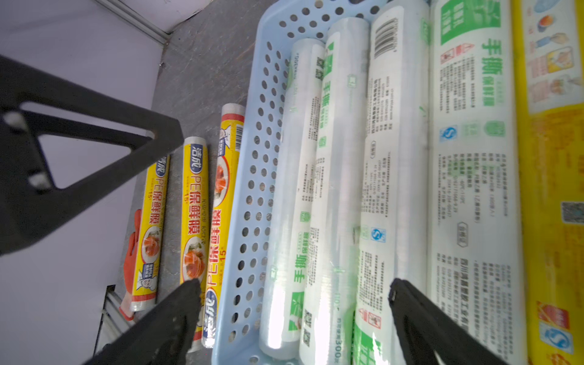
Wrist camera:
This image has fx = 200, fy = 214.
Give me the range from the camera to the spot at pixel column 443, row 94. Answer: 14.3 centimeters
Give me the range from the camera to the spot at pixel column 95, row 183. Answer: 7.9 centimeters
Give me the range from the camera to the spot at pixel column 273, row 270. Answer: 20.2 centimeters
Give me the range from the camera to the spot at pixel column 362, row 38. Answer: 19.5 centimeters
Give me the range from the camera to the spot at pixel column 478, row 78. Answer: 13.1 centimeters
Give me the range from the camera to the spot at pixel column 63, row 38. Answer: 48.8 centimeters
